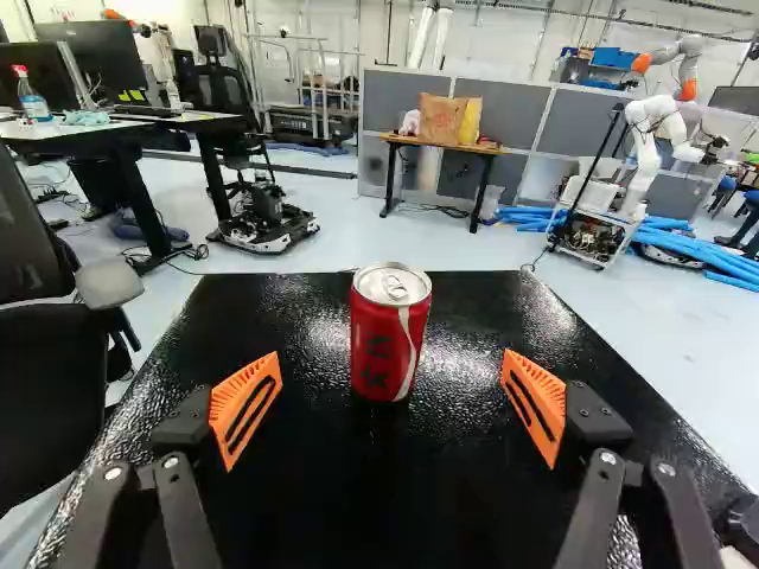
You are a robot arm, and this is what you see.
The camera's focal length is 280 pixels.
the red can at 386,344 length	11.1 cm.
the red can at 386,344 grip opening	5.3 cm.
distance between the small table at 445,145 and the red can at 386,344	231.0 cm.
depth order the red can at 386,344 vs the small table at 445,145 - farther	The small table.
